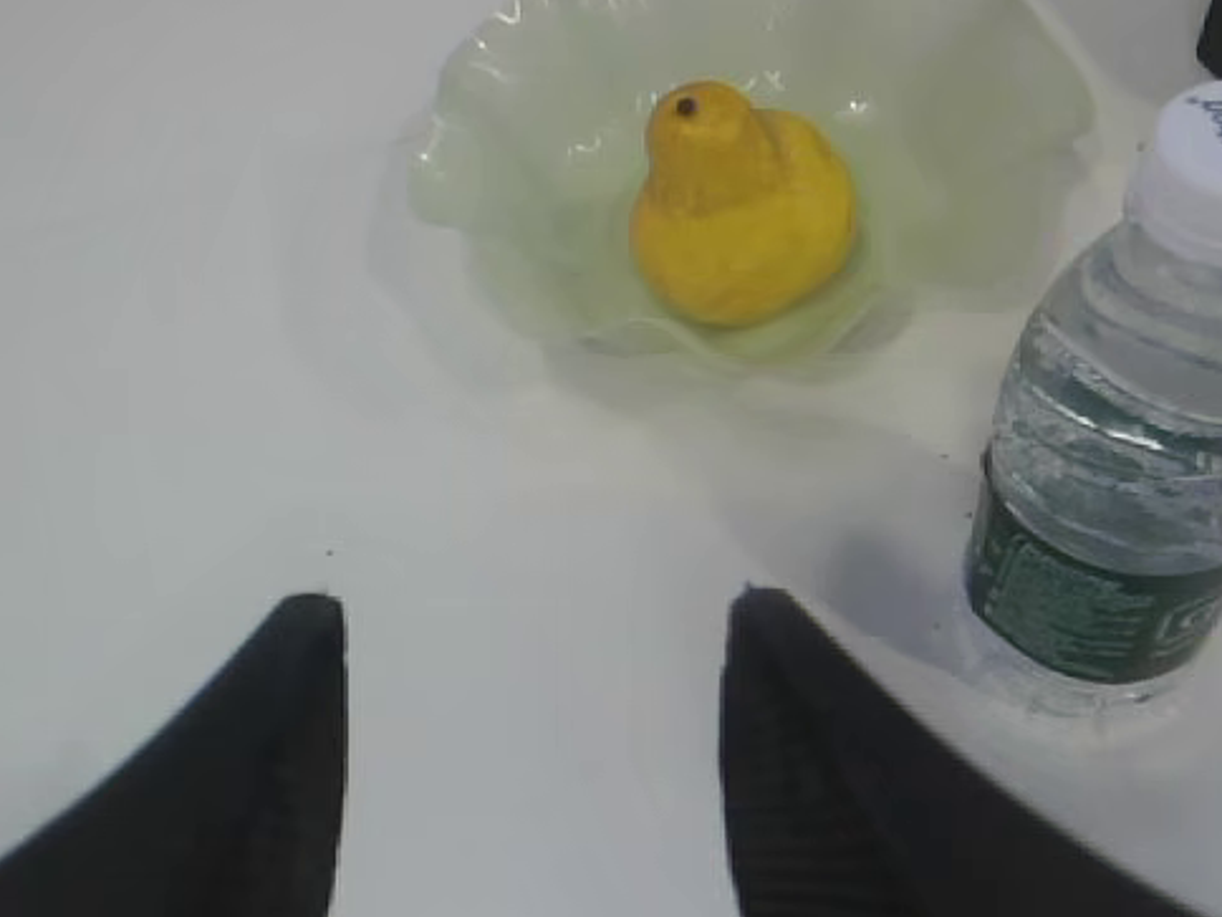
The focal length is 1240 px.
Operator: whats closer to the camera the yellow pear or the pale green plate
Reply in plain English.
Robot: The yellow pear is nearer.
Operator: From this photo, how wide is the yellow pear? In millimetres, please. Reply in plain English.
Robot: About 70 mm, judging by the image.
